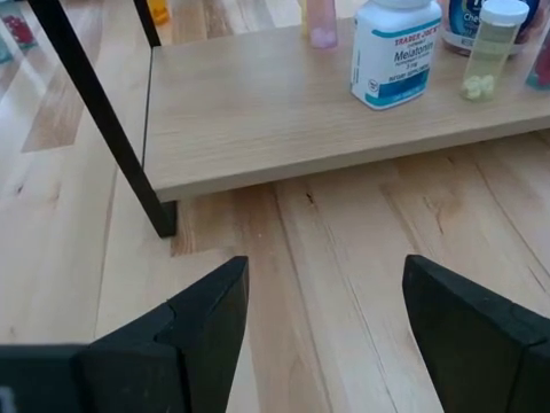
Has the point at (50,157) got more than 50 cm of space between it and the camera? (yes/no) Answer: no
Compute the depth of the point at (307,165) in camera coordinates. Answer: 23.9 cm
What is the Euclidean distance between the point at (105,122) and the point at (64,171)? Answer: 15.7 cm
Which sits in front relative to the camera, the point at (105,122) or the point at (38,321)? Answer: the point at (105,122)
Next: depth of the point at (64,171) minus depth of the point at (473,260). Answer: 9.3 cm
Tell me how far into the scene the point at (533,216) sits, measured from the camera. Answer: 24.6 cm
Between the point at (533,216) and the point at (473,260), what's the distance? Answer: 6.2 cm
